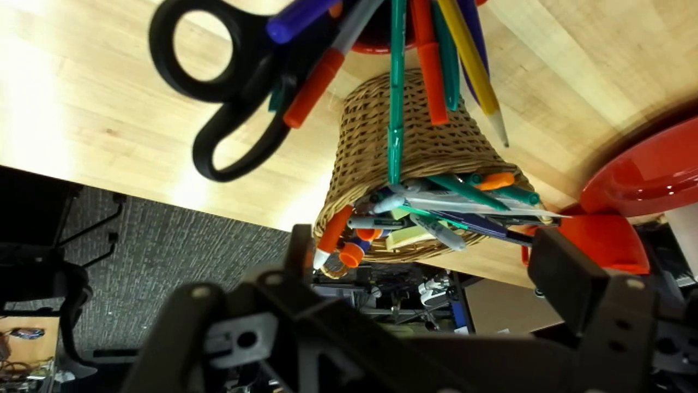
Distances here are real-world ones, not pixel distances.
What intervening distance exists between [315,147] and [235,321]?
0.32 meters

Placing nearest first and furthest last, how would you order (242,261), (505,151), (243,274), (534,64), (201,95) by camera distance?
(201,95), (534,64), (505,151), (242,261), (243,274)

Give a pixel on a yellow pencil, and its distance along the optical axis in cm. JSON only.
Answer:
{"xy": [474, 57], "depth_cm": 17.2}

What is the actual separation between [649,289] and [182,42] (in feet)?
1.00

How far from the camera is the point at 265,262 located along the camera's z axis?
10.541ft

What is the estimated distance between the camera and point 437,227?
293 millimetres

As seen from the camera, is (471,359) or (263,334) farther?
(263,334)

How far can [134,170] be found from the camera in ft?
1.36

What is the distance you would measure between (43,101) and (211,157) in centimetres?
26.6

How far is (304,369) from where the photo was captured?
95 mm

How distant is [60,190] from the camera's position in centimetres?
168.0

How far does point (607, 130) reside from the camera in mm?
452

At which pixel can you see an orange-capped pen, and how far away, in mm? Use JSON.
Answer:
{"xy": [316, 88], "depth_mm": 171}

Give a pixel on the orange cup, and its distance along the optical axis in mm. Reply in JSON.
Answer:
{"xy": [371, 51], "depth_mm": 208}

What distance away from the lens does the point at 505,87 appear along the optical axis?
37.0cm

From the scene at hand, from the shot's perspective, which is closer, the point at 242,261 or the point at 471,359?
the point at 471,359

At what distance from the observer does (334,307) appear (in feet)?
0.31

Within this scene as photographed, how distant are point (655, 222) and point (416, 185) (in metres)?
0.67

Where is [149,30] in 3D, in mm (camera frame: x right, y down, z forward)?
(-63, -52, 126)

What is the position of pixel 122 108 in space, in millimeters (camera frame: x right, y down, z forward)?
(-192, -75, 339)
